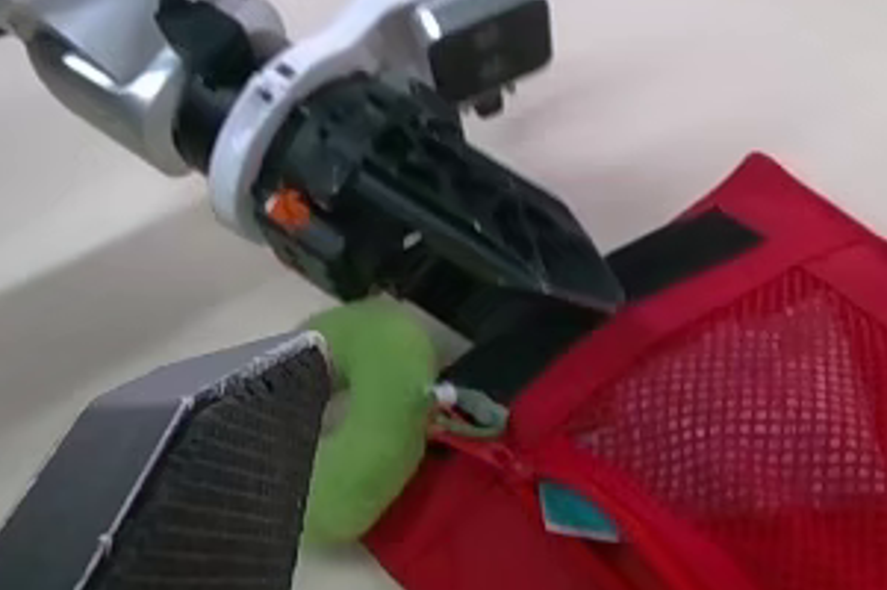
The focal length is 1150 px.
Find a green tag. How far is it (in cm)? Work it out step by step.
Pixel: (570, 514)
Edges: (541, 499), (615, 542)
Size in pixels = sqrt((615 - 541)^2 + (542 - 499)^2) = 86 px
Real size: about 2.2 cm
Depth = focal length * real size / size in pixels = 1150 * 2.2 / 86 = 29.4 cm
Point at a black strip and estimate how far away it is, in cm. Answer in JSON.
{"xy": [523, 334], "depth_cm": 32.3}
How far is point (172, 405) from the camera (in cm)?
7.6
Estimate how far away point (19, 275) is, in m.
0.394
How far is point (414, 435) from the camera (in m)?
0.296
